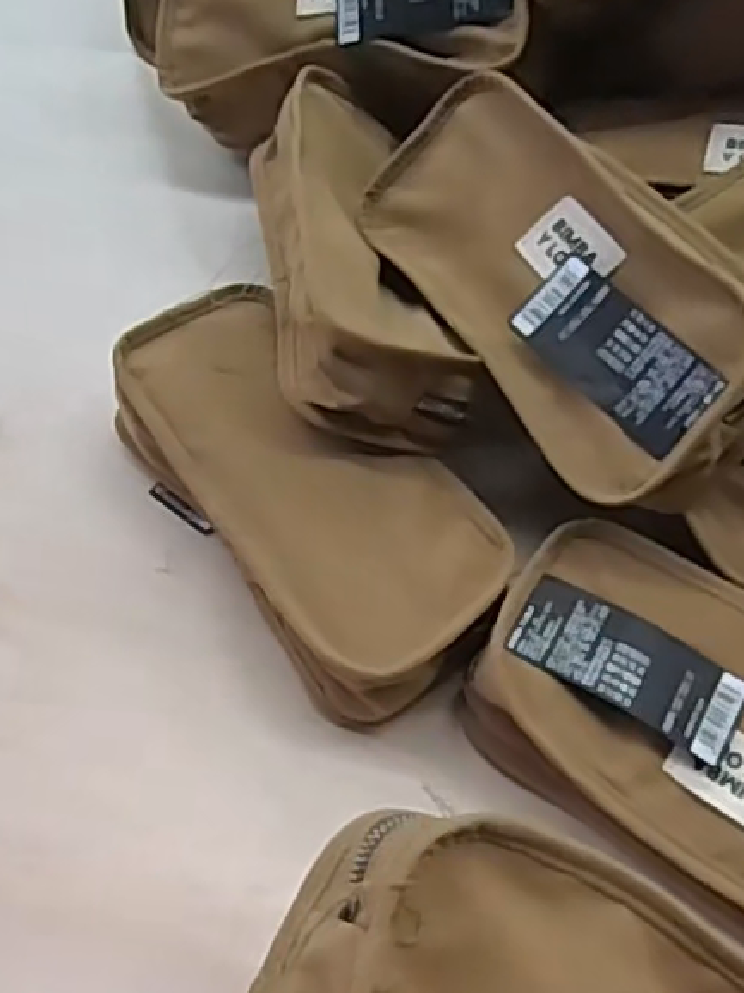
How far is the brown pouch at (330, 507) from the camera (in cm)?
41.7
